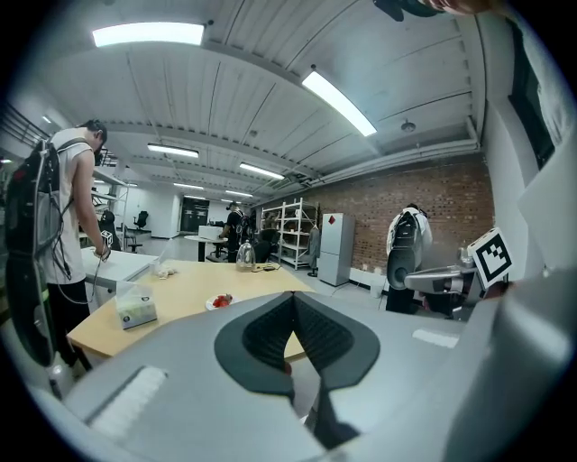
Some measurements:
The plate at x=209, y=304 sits 0.46 m from the camera.
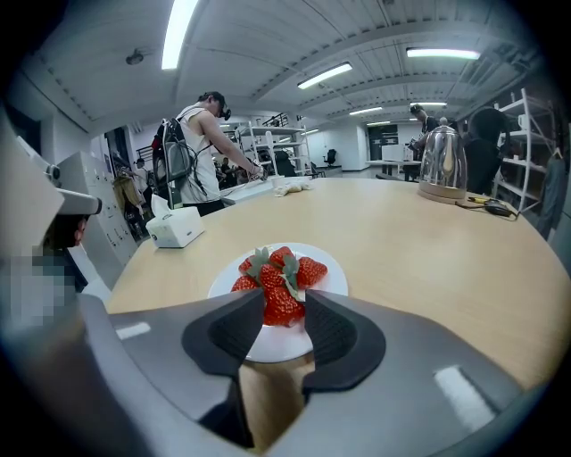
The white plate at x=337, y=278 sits 0.13 m from the camera.
